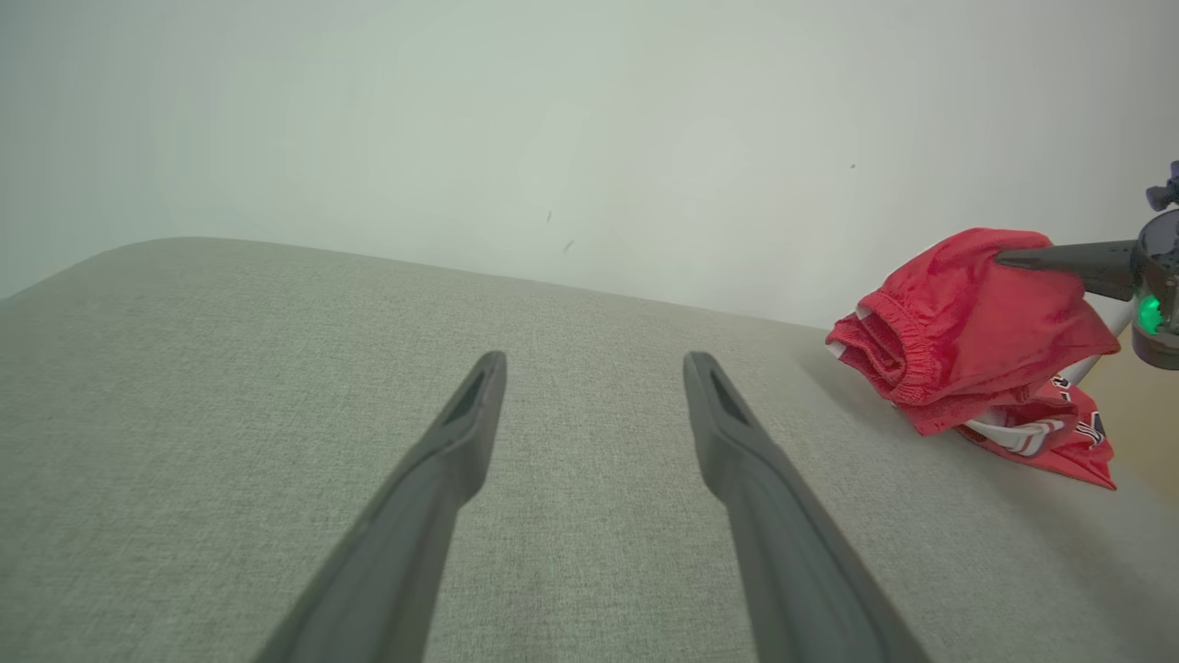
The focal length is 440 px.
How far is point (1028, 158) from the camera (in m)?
0.649
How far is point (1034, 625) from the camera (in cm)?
24.8
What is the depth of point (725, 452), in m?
0.080
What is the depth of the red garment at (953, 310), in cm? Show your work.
Physical size ≈ 13.3 cm
Endpoints: (920, 254), (1008, 404)
Size in the image = √((1008 − 920)² + (404 − 254)²) = 174 px
Distance from the camera = focal length × physical size ÷ size in the image = 440 × 13.3 ÷ 174 = 33.6 cm
